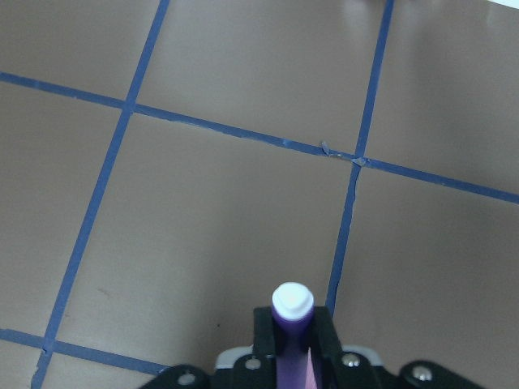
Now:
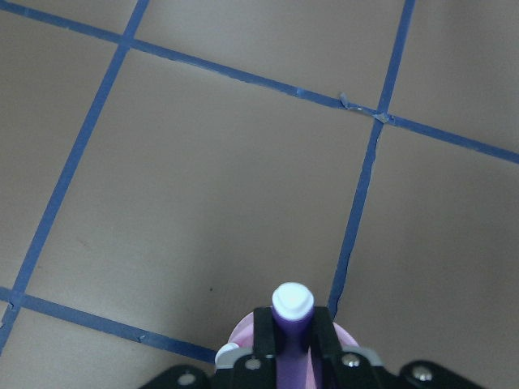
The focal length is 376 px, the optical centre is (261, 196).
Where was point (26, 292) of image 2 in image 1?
[56, 339]
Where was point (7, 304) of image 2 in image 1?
[40, 350]
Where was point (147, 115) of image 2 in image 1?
[152, 172]
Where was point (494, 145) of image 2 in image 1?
[459, 179]
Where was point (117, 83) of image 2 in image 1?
[123, 145]
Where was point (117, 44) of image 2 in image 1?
[121, 110]
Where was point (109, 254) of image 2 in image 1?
[127, 300]
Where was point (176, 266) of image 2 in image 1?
[186, 306]
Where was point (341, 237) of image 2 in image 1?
[329, 271]
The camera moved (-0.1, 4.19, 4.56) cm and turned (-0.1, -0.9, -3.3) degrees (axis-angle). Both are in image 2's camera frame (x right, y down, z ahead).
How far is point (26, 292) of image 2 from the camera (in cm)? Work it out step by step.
Same point in image 1: (56, 339)
Lens distortion: small
Without the rotation = (56, 339) rotated by (0.1, 0.9, 3.3) degrees = (56, 325)
Disparity in y = 325 - 292 = 33 px
Pixels from centre = 325 - 196 = 129 px
Depth = (focal length * move down - pixels from centre * move ahead) / disparity = (376 * 4.19 - 129 * 4.56) / 33 = (1575.44 - 588.24) / 33 = 987.2 / 33 = 29.9 cm
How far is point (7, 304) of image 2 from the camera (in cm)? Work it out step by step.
Same point in image 1: (40, 350)
Lens distortion: small
Without the rotation = (40, 350) rotated by (0.1, 0.9, 3.3) degrees = (40, 335)
Disparity in x = 40 - 7 = 33 px
Pixels from centre = 40 - 261 = -221 px
Depth = (focal length * move right - pixels from centre * move ahead) / disparity = (376 * (-0.1) - (-221) * 4.56) / 33 = (-37.6 - (-1007.76)) / 33 = 970.16 / 33 = 29.4 cm
